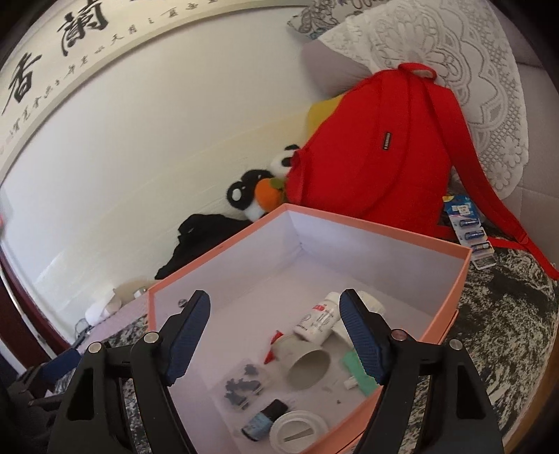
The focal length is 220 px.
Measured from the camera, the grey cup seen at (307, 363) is 233 millimetres away.
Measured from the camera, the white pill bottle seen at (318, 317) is 260 millimetres away.
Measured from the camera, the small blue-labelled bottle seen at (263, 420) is 177 millimetres away.
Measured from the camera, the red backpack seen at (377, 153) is 332 millimetres away.
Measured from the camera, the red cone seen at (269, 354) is 277 millimetres away.
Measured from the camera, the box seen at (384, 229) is 236 millimetres away.
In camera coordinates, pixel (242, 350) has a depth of 304 millimetres.
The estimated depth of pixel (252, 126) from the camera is 667 millimetres.
